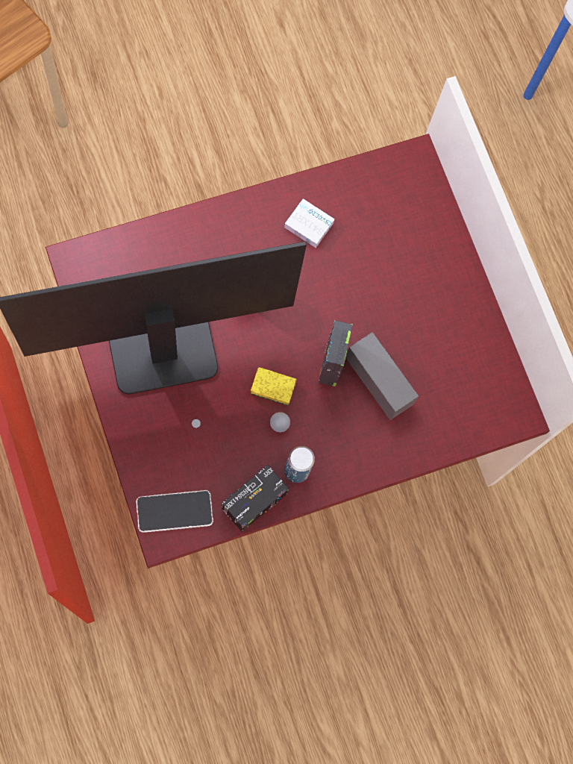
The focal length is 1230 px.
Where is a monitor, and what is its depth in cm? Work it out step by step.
Pixel: (157, 313)
Edge pixels: (22, 353), (293, 303)
Apparent size = √((293 − 22)² + (353 − 303)²) = 276 px
Physical size ≈ 55.7 cm
Depth = focal length × physical size ÷ apparent size = 1230 × 55.7 ÷ 276 = 248.2 cm
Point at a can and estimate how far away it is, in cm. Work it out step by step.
Pixel: (299, 464)
Edge pixels: (287, 459), (310, 469)
Apparent size = √((310 − 287)² + (469 − 459)²) = 25 px
Physical size ≈ 5.0 cm
Depth = focal length × physical size ÷ apparent size = 1230 × 5.0 ÷ 25 = 246.0 cm
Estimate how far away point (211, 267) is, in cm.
223.0
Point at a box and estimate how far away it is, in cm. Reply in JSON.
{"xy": [335, 353], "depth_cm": 251.4}
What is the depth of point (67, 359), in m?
3.299
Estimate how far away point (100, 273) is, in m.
2.704
